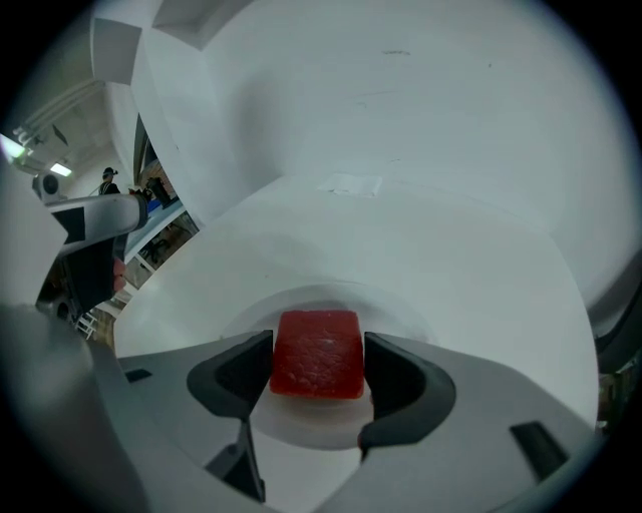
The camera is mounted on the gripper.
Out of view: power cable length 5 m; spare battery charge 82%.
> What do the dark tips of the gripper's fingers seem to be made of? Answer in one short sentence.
They seem to be made of black rubber or plastic.
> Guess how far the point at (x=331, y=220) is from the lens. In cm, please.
25.0
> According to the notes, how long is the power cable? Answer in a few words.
5 m long
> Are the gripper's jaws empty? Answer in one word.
No
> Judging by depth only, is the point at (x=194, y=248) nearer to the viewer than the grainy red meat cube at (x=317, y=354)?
No.
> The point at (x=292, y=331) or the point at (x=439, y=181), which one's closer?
point at (x=292, y=331)
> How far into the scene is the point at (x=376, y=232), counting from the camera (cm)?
21.6
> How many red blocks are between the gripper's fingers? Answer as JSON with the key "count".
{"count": 1}
